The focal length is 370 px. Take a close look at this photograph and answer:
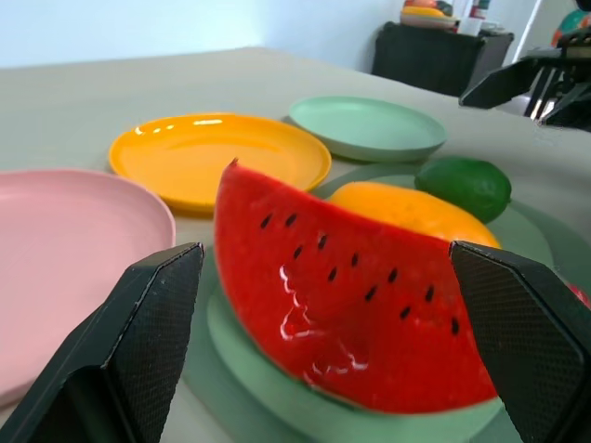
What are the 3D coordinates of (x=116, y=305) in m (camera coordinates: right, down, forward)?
(-0.032, 0.015, 0.066)

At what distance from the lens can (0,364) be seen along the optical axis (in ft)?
0.524

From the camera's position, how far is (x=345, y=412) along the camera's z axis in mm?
153

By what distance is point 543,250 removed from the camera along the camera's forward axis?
0.272 m

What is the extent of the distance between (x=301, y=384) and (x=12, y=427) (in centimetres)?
12.5

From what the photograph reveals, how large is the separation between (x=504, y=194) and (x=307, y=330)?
186 millimetres

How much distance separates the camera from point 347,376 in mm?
141

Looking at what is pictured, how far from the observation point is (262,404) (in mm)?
156

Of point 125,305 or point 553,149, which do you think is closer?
point 125,305

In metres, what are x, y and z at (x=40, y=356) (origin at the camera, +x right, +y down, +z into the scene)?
(-0.116, 0.061, 0.163)

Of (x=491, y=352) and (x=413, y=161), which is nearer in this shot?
(x=491, y=352)

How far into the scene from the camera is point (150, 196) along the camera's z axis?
240 millimetres

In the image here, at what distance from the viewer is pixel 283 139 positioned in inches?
15.35

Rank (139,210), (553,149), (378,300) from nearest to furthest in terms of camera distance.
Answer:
(378,300) → (139,210) → (553,149)

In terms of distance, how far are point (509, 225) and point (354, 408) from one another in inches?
8.60

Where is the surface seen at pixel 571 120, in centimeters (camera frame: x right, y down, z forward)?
(16.9, -6.2, 22.1)

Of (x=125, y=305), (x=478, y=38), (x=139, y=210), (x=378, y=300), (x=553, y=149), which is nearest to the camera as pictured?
(x=125, y=305)

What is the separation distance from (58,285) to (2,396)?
0.069m

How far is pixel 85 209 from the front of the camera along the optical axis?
0.859 ft

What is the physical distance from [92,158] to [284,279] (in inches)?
10.95

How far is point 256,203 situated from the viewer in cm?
16.3

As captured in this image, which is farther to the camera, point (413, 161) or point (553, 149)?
point (553, 149)
